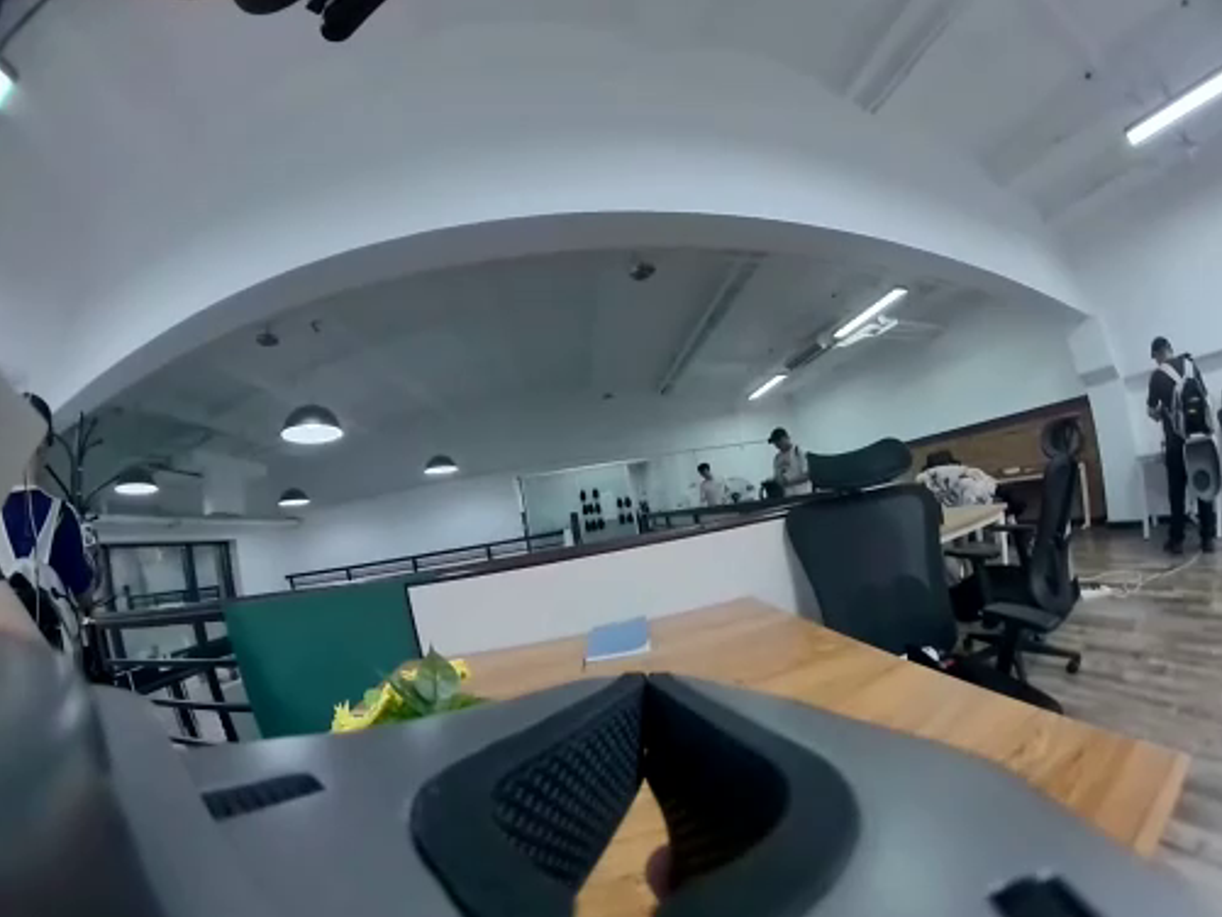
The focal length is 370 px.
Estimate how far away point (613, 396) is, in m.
5.77
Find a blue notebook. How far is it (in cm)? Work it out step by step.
Position in the image: (615, 640)
Edge pixels: (586, 646), (651, 634)
Size in the image = √((651 - 586)² + (646 - 634)²) = 66 px
Actual size ≈ 15.5 cm
Depth = focal length × actual size / size in the image = 370 × 15.5 / 66 = 86.9 cm
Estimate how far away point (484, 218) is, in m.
1.05
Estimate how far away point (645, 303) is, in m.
4.08
